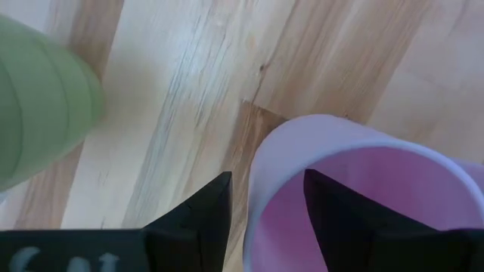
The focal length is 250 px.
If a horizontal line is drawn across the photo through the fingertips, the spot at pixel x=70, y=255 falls below it.
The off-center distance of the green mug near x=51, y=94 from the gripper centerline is 10cm to the left.
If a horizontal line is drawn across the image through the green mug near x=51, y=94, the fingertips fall below it.
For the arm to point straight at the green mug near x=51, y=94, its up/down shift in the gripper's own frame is 4cm up.
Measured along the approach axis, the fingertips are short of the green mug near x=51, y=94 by 1cm.
